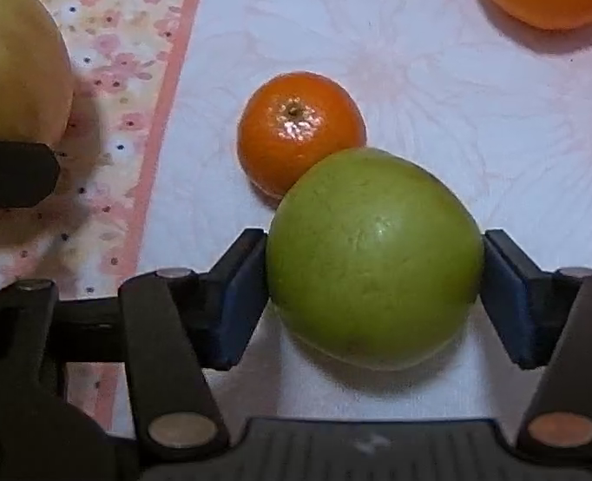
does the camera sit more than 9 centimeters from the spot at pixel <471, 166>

Yes.

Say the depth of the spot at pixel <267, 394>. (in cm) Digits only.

17.8

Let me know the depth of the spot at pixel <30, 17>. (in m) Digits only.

0.162

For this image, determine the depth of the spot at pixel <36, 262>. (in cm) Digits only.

19.6

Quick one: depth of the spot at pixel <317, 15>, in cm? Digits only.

21.9

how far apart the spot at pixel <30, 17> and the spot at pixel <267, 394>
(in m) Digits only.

0.122

